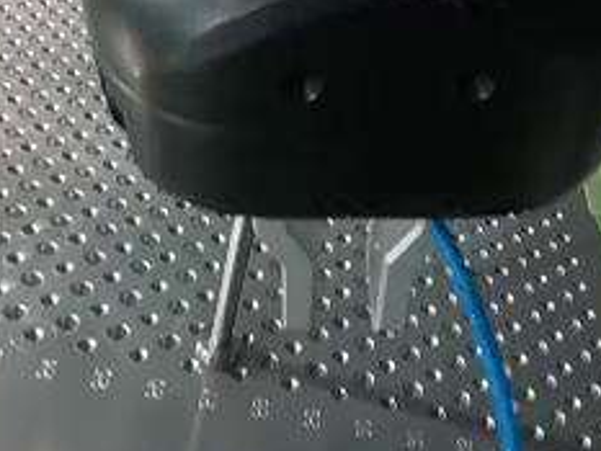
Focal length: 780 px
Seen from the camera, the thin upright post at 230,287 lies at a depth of 28.3 centimeters.
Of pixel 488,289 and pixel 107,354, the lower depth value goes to pixel 107,354.
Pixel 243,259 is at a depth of 27.5 centimeters.
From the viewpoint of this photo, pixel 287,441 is 28.0 centimeters away.
